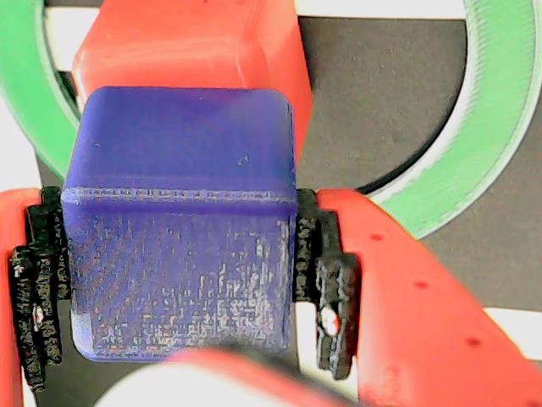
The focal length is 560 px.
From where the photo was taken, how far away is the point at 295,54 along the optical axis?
6.5 centimetres

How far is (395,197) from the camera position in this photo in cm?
7.2

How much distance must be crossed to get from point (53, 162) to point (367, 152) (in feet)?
0.156

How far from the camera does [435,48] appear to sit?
0.216 feet

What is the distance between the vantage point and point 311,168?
0.075 metres

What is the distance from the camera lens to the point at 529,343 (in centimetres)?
8.2

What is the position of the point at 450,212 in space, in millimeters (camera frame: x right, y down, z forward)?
(20, 2, 70)

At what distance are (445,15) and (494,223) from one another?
29 millimetres

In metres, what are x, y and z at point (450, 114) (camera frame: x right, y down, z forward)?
(0.020, -0.011, 0.069)

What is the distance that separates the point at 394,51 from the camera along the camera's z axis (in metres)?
0.067

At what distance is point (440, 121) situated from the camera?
2.74 inches

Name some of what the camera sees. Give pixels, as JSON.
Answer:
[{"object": "red cube", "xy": [194, 51]}, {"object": "blue cube", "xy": [182, 220]}]

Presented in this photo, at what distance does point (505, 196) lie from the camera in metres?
0.072

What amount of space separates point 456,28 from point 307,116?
0.021 meters
